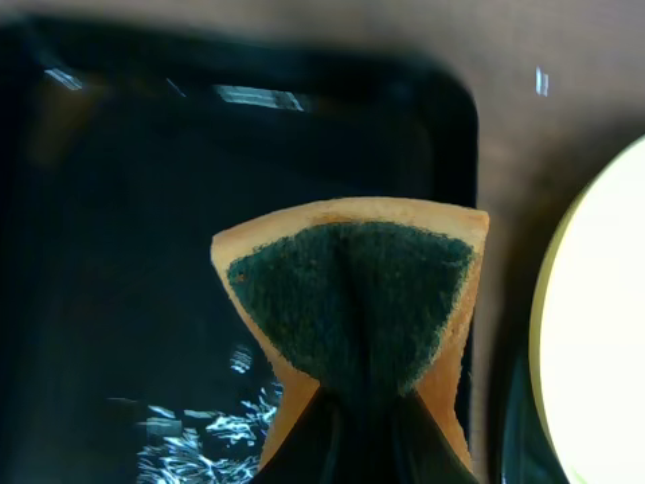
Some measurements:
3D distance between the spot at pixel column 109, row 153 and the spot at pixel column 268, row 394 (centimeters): 13
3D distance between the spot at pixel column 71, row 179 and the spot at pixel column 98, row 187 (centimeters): 1
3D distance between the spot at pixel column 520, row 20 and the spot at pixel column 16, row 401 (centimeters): 29
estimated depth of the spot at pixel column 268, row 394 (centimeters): 19
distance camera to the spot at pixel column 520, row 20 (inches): 9
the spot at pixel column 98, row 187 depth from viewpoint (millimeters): 199
